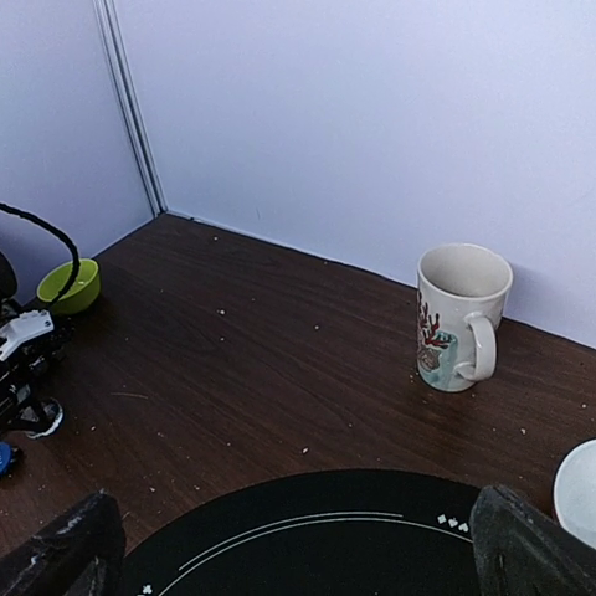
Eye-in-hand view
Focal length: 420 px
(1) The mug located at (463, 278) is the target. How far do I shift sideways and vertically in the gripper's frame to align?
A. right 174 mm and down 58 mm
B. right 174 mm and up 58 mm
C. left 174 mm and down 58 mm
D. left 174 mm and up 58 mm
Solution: A
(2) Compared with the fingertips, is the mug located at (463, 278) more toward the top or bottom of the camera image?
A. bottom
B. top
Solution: B
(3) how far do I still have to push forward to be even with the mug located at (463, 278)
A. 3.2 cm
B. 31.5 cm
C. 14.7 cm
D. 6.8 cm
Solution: B
